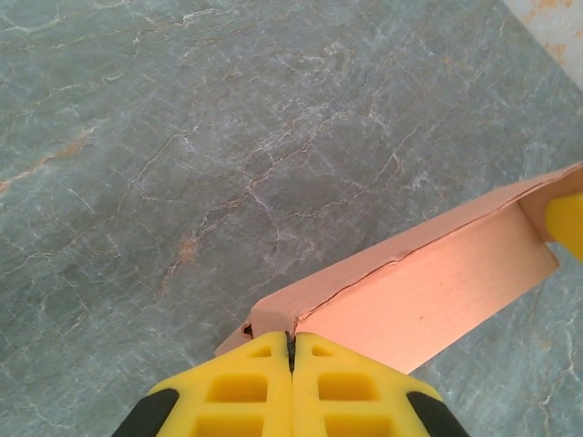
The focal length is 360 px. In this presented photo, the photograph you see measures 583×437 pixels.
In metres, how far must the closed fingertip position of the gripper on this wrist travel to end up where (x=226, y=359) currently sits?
0.02

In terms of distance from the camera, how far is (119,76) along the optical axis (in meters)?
0.26

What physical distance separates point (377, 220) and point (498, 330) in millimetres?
126

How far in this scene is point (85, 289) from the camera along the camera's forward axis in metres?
0.20

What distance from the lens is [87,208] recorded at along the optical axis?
0.709 ft

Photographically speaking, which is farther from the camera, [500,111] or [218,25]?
[500,111]

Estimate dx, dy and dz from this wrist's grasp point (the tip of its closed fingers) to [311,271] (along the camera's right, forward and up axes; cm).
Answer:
(1.5, 15.2, -0.1)

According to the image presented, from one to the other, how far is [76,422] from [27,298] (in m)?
0.07

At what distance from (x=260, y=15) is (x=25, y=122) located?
222mm

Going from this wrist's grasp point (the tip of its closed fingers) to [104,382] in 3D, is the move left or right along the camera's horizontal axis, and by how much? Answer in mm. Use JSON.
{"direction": "left", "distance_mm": 96}

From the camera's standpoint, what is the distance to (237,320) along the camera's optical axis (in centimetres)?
21.7

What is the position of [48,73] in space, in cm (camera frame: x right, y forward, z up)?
(-16.4, 24.4, 10.1)

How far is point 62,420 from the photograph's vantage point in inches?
6.78

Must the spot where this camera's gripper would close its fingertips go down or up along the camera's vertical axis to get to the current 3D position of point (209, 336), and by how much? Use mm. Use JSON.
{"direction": "down", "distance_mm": 34}

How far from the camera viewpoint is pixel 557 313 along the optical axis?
0.985ft

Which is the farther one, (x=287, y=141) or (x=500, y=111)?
(x=500, y=111)

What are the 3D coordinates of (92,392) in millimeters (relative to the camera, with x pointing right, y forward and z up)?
(-99, 180, -88)

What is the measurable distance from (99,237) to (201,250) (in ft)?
0.20

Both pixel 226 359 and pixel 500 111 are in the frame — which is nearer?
pixel 226 359

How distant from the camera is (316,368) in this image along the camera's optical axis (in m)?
0.07

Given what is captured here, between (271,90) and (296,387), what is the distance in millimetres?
276

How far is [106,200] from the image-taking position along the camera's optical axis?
0.22m

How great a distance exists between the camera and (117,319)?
0.20m

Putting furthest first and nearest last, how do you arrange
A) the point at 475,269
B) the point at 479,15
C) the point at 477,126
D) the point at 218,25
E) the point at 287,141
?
the point at 479,15
the point at 477,126
the point at 218,25
the point at 287,141
the point at 475,269

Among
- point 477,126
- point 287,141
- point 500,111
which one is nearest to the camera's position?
point 287,141

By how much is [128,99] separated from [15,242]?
0.397ft

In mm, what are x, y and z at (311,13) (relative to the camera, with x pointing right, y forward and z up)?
(25, 362, 210)
